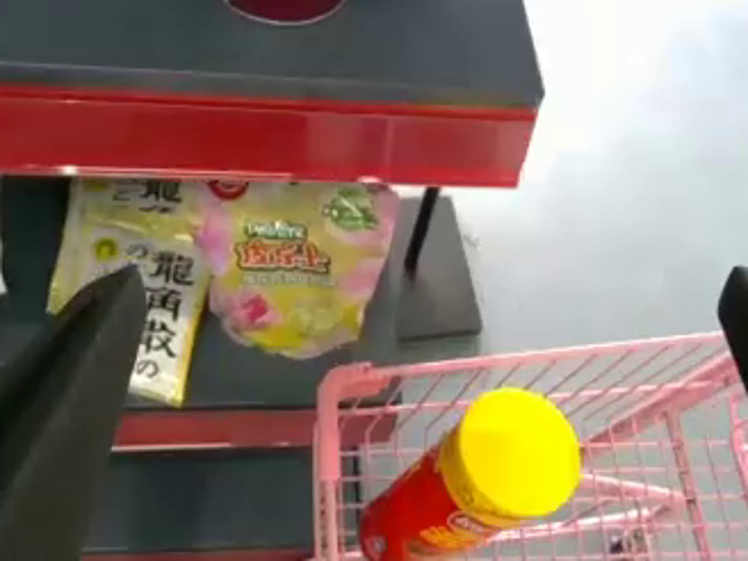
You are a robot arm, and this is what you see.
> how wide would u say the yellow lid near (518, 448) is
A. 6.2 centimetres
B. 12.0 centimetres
A
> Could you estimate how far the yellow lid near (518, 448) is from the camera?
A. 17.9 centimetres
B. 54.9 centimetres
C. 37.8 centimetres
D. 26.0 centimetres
C
